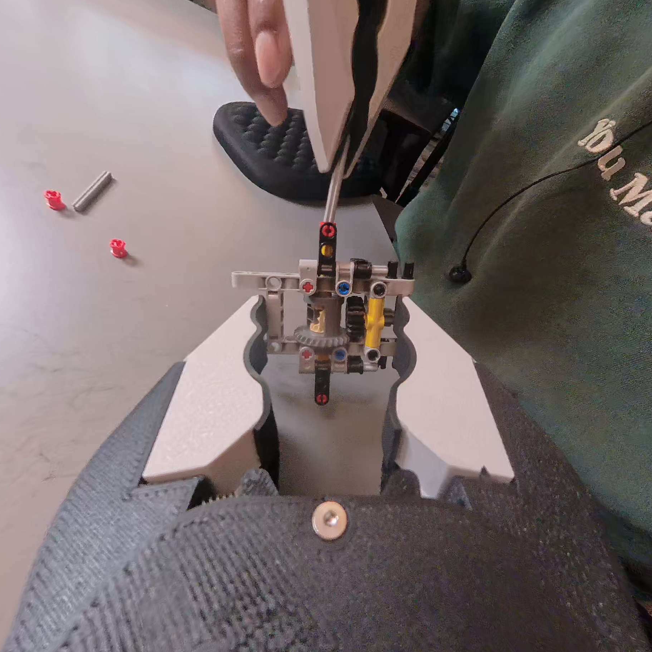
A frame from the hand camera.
Report the depth value at point (x=369, y=194). Answer in centimetres. Roughly is fine.
=> 33
Report the depth value at point (x=267, y=301). Answer in centimetres. Roughly is fine.
=> 14
Report the depth value at point (x=541, y=399). Answer in centimetres. Roughly is fine.
=> 17
